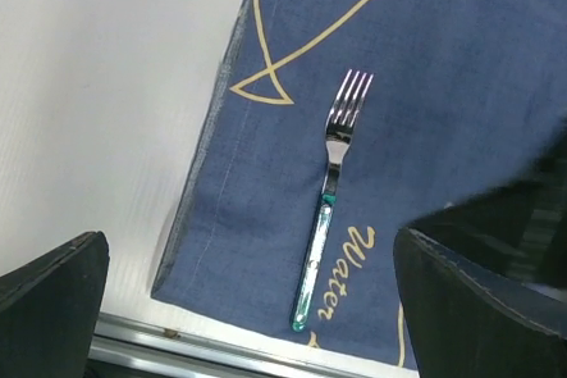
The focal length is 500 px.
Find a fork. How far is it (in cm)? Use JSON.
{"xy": [348, 101], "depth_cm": 40.2}
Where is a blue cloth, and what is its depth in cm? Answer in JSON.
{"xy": [493, 18], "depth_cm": 42.1}
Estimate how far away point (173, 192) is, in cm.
38.7
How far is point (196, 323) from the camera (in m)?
0.40
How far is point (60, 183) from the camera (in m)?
0.37
